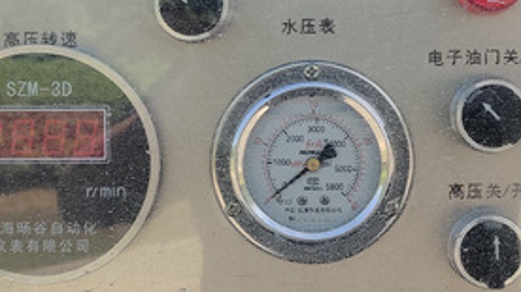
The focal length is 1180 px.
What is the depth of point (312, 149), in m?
0.471
